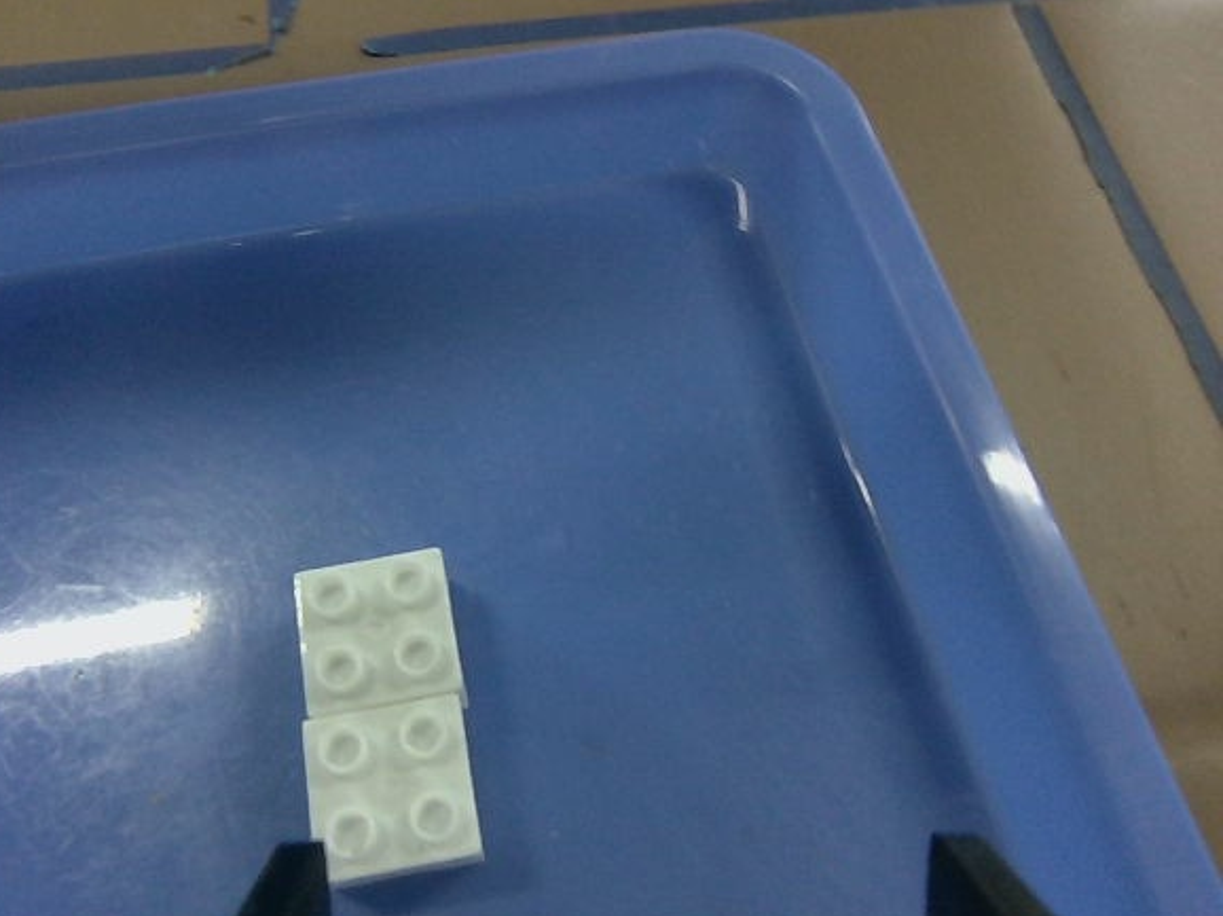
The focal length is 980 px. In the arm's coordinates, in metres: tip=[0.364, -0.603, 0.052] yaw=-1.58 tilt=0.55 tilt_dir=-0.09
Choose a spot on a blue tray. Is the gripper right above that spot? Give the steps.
Blue tray: at (591, 320)
Where the gripper would land: (600, 891)
Gap right in the picture: about 0.002 m
Gap up in the picture: about 0.142 m
Picture right, in the arm's axes = (cos(yaw), sin(yaw)) = (cos(-1.58), sin(-1.58)) = (-0.009, -1.000)
Picture up, in the arm's axes = (-sin(yaw), cos(yaw)) = (1.000, -0.009)
Move = gap right * picture right + gap up * picture up = 0.002 * (-0.009, -1.000) + 0.142 * (1.000, -0.009) = (0.142, -0.003) m
Target = tip + move = (0.364, -0.603) + (0.142, -0.003) = (0.506, -0.606) m
Distance to move = sqrt(0.142^2 + (-0.003)^2) = 0.142 m
Lined up (within 0.02 m)? 0.142 >= 0.02, so no
